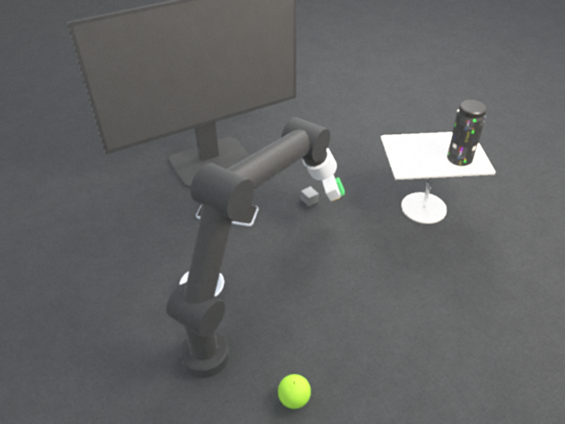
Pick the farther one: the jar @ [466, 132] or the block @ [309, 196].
The block

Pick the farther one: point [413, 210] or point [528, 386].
Point [413, 210]

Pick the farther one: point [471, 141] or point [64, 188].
Point [64, 188]

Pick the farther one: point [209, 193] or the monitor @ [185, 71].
The monitor @ [185, 71]

